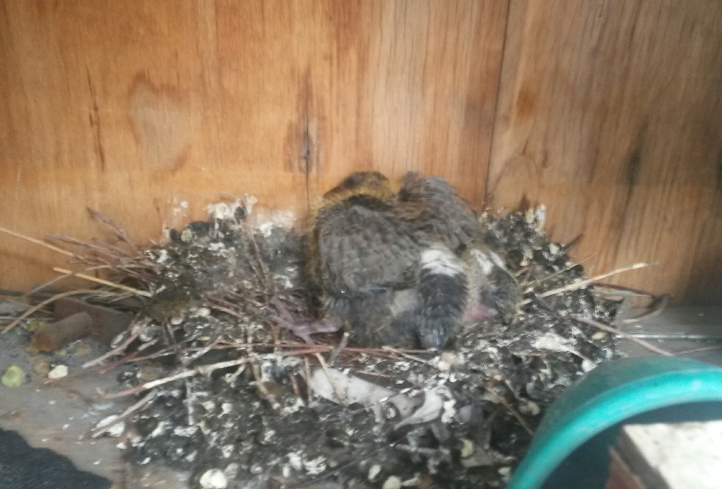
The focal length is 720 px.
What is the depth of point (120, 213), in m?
0.532
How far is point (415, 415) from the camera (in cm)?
41.1
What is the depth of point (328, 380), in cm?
43.0
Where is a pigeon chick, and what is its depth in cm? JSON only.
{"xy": [399, 260], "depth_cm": 43.1}
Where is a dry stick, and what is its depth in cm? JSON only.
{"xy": [178, 377], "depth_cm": 41.6}
